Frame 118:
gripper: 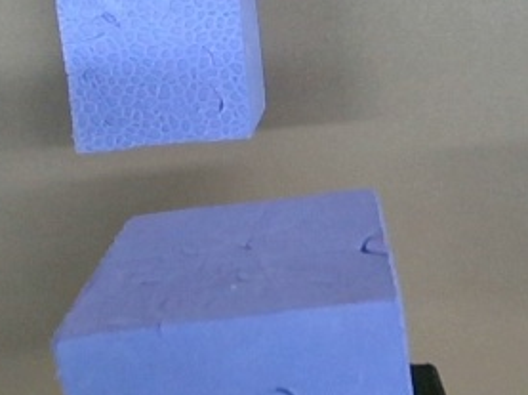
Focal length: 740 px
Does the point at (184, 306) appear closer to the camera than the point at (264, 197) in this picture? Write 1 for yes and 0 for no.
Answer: 1
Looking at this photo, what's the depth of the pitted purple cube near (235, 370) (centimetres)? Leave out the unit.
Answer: 12.3
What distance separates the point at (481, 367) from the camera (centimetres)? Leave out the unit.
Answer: 32.6
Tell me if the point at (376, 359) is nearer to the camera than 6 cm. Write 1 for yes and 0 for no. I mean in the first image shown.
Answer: 0
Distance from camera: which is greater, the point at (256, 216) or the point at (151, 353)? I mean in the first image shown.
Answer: point at (256, 216)
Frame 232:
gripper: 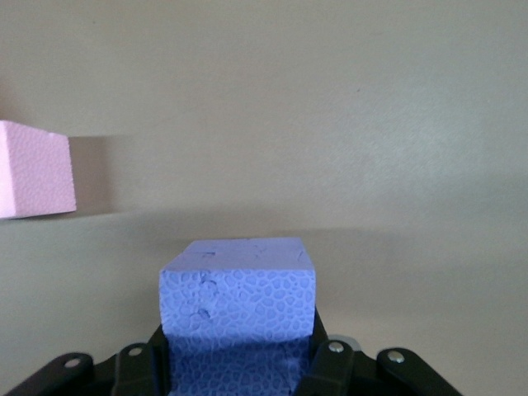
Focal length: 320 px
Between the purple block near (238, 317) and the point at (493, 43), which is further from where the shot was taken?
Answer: point at (493, 43)
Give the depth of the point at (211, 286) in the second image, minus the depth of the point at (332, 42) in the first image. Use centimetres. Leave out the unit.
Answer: -17.5
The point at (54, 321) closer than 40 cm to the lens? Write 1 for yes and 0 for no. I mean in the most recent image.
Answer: 1
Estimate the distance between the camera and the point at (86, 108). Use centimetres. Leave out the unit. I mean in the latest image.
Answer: 25.1
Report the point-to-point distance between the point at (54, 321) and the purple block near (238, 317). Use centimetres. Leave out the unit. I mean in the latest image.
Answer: 21.9
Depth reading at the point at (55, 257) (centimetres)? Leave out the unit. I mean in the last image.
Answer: 25.5
